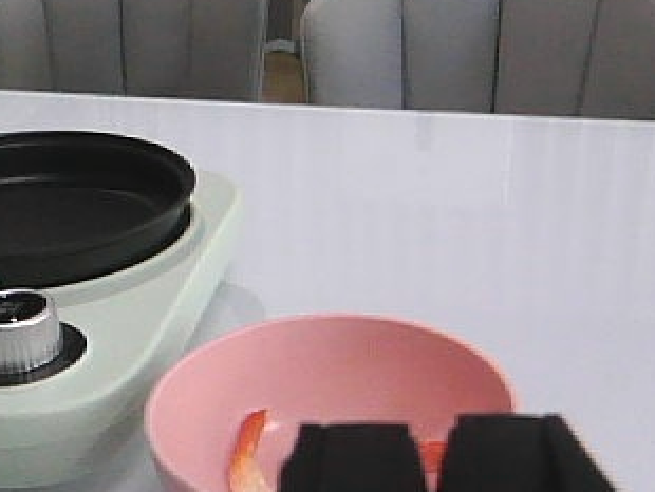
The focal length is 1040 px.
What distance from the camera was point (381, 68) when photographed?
1312 mm

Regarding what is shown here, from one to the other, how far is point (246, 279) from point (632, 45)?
779mm

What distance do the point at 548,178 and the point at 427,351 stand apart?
36.5 cm

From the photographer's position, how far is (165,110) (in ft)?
2.94

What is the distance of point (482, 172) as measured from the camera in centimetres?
76.7

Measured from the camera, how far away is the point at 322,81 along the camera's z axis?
4.185 feet

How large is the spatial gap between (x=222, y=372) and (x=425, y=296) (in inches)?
7.67

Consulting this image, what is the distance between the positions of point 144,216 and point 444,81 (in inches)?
33.85

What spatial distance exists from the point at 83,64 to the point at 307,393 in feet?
4.83

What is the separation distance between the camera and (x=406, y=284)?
598mm

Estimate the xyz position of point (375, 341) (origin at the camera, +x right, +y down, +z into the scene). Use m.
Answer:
(0.020, 0.039, 0.429)

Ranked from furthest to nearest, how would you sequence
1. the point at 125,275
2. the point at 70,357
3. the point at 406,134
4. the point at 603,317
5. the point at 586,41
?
the point at 586,41 → the point at 406,134 → the point at 603,317 → the point at 125,275 → the point at 70,357

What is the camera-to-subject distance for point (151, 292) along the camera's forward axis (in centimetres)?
45.7

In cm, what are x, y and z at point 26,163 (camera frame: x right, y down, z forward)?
(-16.4, -4.6, 58.6)

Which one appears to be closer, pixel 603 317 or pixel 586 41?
pixel 603 317

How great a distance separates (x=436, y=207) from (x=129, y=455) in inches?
12.63

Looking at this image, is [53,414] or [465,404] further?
[465,404]

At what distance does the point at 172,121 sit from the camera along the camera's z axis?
872 millimetres

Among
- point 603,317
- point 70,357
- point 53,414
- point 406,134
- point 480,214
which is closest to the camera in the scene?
point 53,414

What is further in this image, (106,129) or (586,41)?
(586,41)

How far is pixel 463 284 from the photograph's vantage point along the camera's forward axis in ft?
1.96

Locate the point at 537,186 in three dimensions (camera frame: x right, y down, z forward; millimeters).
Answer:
(152, -43, 740)

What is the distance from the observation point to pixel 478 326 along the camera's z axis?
0.55m
